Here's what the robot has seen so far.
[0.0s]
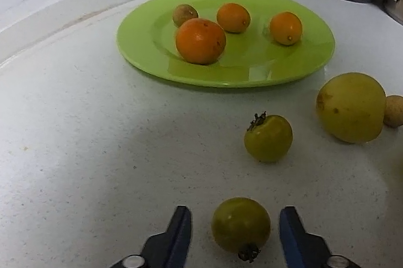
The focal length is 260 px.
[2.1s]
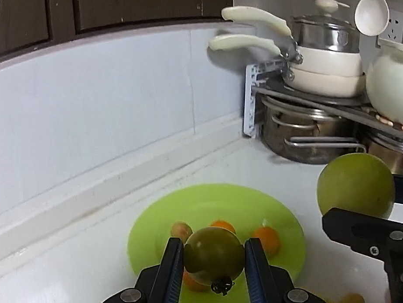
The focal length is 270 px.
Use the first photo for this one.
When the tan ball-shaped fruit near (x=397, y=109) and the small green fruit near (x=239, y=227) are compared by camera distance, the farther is the tan ball-shaped fruit.
